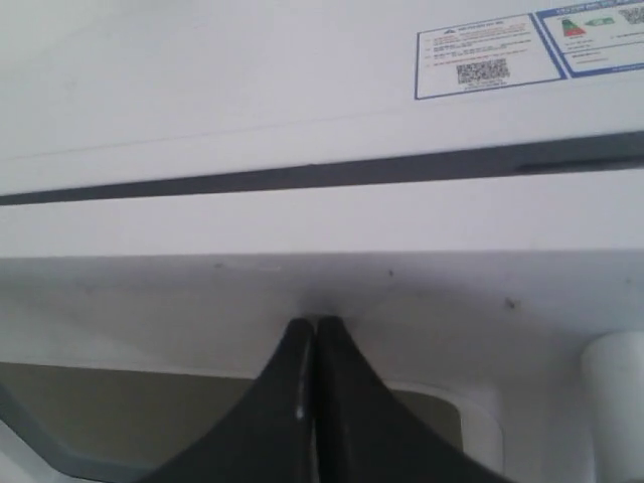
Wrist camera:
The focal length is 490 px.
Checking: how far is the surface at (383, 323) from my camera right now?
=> 11.7 cm
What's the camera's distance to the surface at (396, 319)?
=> 11.5 cm
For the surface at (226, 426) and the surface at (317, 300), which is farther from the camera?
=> the surface at (317, 300)
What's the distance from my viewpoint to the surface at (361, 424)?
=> 7.3 cm
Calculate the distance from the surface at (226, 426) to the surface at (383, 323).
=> 5.3 cm
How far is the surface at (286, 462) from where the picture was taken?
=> 6.2 cm
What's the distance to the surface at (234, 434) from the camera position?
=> 7.0 cm
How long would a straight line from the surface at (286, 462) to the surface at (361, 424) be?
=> 1.5 cm
